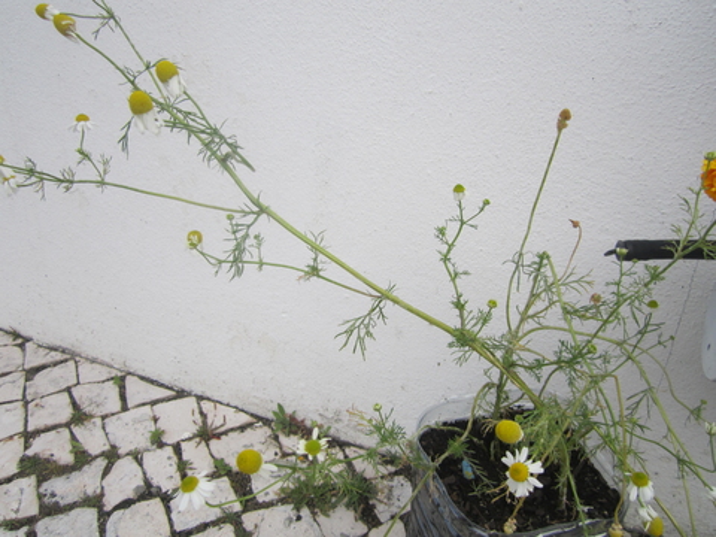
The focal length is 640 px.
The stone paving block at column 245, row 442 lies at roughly 98.2 centimetres from the camera.
